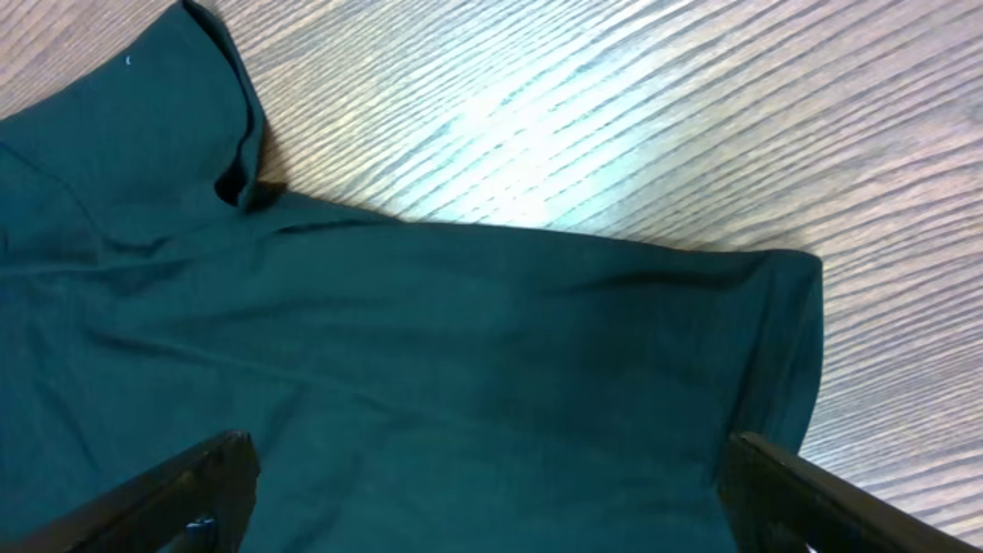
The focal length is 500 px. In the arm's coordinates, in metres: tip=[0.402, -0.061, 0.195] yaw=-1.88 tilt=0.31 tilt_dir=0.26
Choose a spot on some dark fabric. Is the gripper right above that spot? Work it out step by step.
Dark fabric: pixel (489, 383)
Spot straight below the gripper: (548, 279)
Error right in the image ≈ -0.034 m
Error up in the image ≈ -0.067 m
Image right, in the arm's axes = (cos(yaw), sin(yaw)) = (cos(-1.88), sin(-1.88)) = (-0.304, -0.953)
Image up, in the arm's axes = (-sin(yaw), cos(yaw)) = (0.953, -0.304)
Move = error right * image right + error up * image up = -0.034 * (-0.304, -0.953) + (-0.067) * (0.953, -0.304) = (-0.054, 0.053) m
Goal = tip + move = (0.402, -0.061) + (-0.054, 0.053) = (0.348, -0.008) m
Length of the move = sqrt((-0.054)^2 + 0.053^2) = 0.076 m
Lined up (within 0.02 m)? 0.076 >= 0.02, so no
